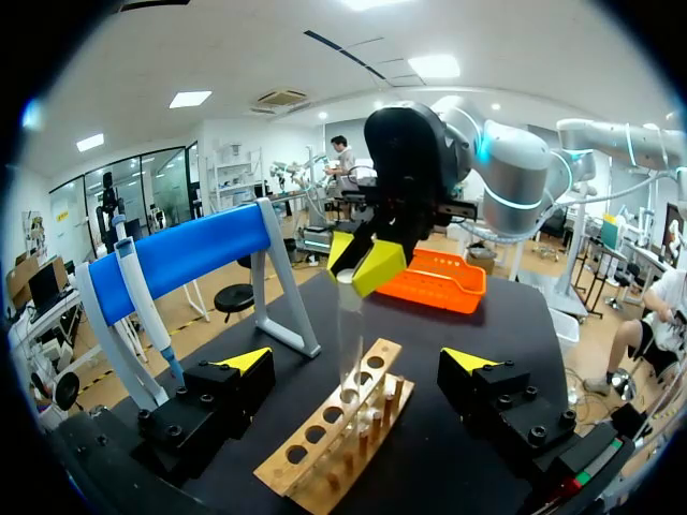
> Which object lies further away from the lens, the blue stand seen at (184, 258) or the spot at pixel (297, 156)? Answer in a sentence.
That's the spot at pixel (297, 156).
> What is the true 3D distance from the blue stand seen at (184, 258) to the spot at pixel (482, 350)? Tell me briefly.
Just about 50.7 cm.
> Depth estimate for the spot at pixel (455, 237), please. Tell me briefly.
Estimated at 336.4 cm.
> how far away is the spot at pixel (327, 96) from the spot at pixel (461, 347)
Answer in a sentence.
They're about 452.7 cm apart.
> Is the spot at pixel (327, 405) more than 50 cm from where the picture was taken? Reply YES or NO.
NO
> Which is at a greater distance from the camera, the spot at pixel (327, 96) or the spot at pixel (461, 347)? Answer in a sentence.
The spot at pixel (327, 96) is deeper.
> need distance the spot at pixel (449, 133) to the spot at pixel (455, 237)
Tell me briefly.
Just about 352.4 cm.
